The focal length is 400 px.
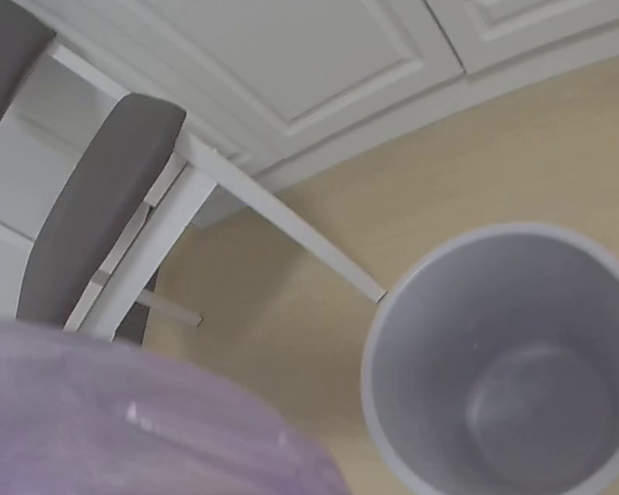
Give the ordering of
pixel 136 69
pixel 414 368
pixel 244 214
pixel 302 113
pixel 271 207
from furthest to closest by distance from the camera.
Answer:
pixel 244 214
pixel 302 113
pixel 136 69
pixel 271 207
pixel 414 368

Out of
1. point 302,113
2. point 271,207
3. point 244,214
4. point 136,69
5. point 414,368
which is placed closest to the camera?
point 414,368

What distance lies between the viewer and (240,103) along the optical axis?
754mm

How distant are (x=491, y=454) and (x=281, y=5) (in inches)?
27.00

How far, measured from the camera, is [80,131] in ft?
2.603

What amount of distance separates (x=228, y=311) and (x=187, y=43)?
558 mm

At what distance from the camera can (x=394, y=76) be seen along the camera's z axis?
0.691m

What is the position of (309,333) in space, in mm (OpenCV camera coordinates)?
(2, 154, 718)

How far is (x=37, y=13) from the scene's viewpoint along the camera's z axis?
0.554 meters

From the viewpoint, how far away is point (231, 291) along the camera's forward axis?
0.928 meters

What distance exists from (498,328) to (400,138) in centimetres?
49.5

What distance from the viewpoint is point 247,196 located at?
0.461 m

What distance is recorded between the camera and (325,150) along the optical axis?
2.857 ft

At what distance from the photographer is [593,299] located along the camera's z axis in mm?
300

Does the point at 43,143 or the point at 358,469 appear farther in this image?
the point at 43,143

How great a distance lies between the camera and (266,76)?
703mm

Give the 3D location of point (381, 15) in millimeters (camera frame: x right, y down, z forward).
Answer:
(116, -356, 595)

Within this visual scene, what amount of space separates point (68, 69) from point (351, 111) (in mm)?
535

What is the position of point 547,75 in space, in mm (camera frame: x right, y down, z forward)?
(417, -310, 654)

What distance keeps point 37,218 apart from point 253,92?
0.701m

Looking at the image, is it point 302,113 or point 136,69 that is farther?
point 302,113

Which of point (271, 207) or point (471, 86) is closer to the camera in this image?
point (271, 207)

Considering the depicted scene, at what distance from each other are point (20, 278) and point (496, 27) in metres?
1.151
